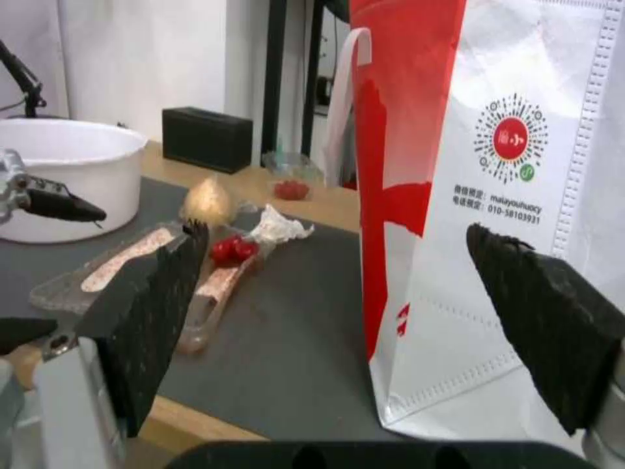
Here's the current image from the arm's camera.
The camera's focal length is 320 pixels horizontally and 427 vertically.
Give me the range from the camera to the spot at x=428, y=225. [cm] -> About 24.1 cm.
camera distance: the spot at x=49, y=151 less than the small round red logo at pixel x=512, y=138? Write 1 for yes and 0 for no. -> 0
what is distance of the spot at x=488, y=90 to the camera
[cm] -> About 22.0 cm.
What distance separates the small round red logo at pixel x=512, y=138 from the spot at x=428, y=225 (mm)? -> About 71 mm.
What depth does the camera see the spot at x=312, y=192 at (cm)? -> About 73.4 cm.
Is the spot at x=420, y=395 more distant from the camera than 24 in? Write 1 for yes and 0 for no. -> 0
